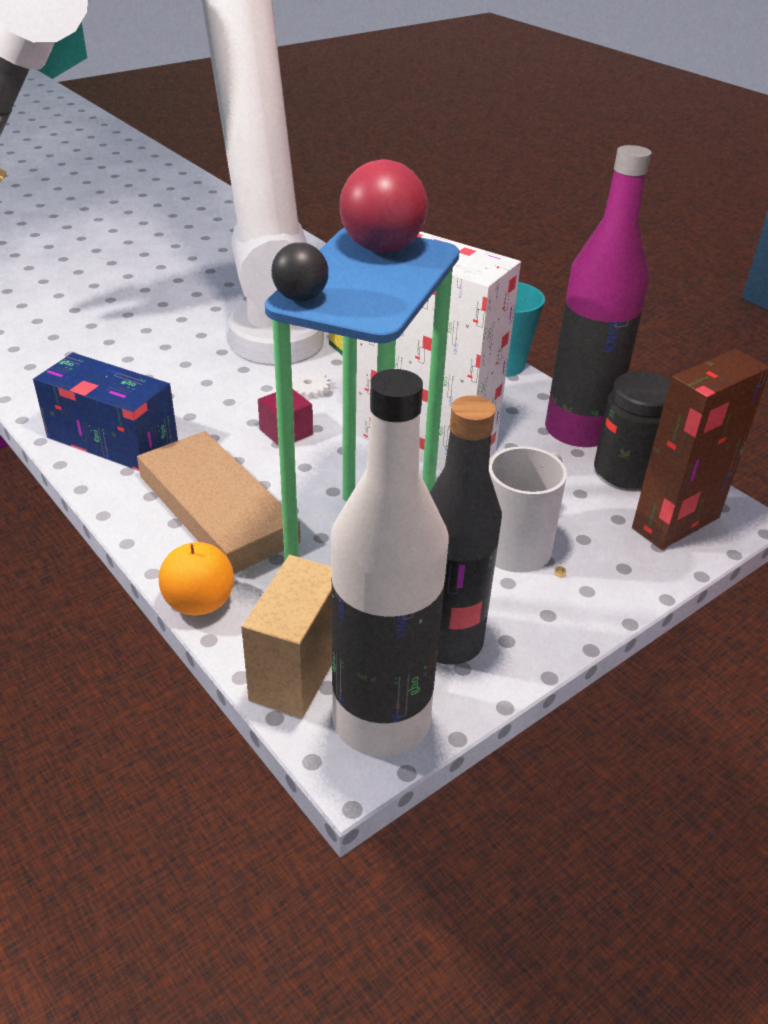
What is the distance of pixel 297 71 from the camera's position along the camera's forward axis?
508.9 centimetres

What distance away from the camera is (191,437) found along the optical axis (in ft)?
3.119

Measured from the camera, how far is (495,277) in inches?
32.62

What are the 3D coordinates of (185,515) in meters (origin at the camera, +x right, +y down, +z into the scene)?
(-0.185, 0.003, 0.872)

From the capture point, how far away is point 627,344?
3.064 ft

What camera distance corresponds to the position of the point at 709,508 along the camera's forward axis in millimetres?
894

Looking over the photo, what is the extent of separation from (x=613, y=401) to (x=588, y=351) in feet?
0.194

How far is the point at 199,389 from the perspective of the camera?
1.070 metres

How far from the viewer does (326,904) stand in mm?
1495

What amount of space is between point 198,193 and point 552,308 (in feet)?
5.849

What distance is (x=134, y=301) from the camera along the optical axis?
1.227m

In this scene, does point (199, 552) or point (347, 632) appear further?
point (199, 552)

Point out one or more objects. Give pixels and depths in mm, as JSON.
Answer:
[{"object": "bottle", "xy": [601, 309], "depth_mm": 903}, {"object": "box", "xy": [105, 409], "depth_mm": 918}]

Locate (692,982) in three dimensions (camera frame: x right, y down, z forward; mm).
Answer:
(467, 712, 1418)

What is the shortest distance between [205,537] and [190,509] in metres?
0.034

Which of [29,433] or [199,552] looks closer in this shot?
[199,552]

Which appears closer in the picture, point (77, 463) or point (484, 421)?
point (484, 421)

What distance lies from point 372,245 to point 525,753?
4.077 ft
